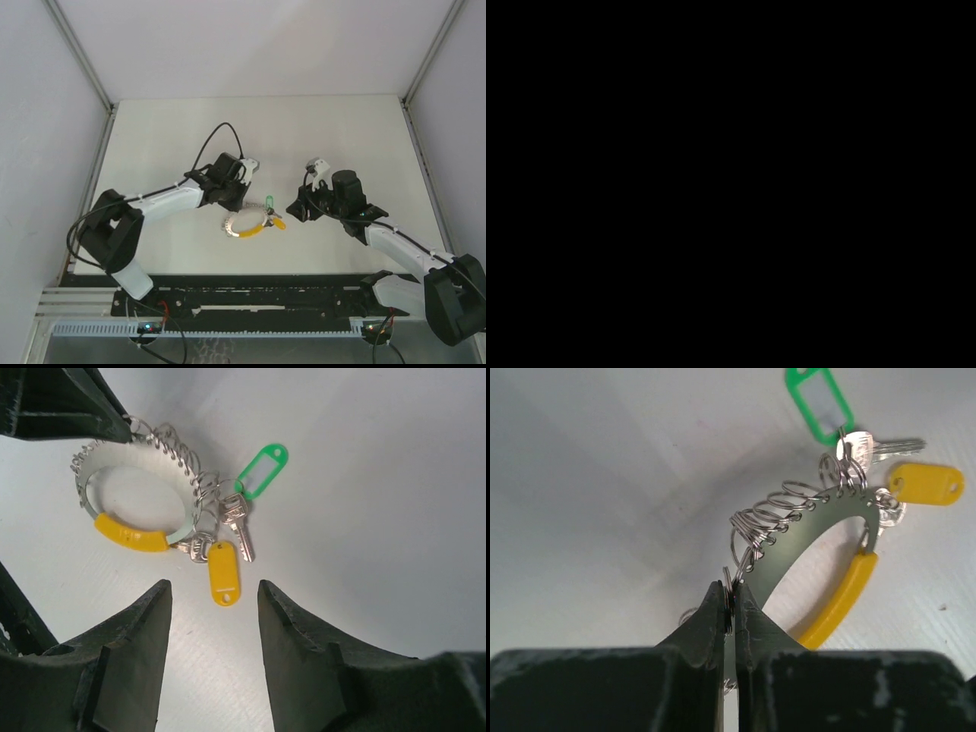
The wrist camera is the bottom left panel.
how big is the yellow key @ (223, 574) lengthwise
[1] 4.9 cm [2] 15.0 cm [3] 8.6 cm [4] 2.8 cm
1

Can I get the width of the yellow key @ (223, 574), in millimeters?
24 mm

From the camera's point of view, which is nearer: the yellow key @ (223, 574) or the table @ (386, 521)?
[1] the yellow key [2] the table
2

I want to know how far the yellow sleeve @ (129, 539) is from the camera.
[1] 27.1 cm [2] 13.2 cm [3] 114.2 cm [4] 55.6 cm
1

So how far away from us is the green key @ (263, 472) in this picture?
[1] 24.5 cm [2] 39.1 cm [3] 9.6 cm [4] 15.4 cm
1

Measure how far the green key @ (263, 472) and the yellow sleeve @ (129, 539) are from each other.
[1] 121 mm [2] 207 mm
1

